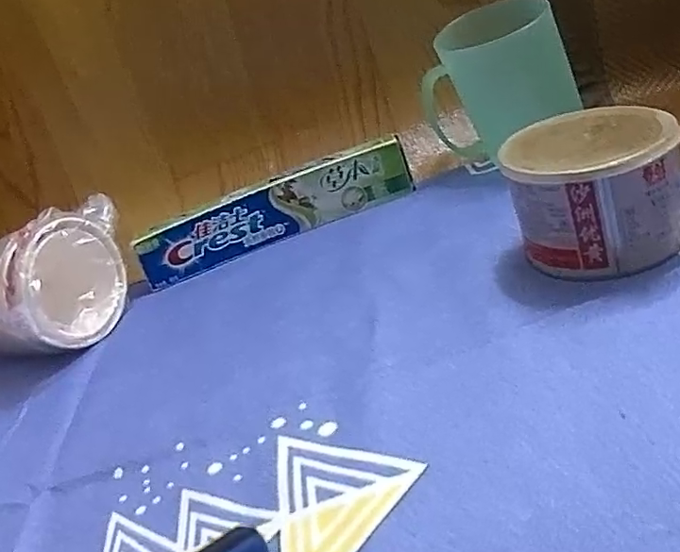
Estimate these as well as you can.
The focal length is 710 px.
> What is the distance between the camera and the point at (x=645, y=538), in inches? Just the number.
7.1
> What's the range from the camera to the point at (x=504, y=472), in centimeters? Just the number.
22.6
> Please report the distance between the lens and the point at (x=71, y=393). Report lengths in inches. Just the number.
15.9
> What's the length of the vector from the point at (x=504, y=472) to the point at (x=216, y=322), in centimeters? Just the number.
22.8
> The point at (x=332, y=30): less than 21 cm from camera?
Nope.
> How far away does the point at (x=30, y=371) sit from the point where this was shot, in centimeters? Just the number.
45.6
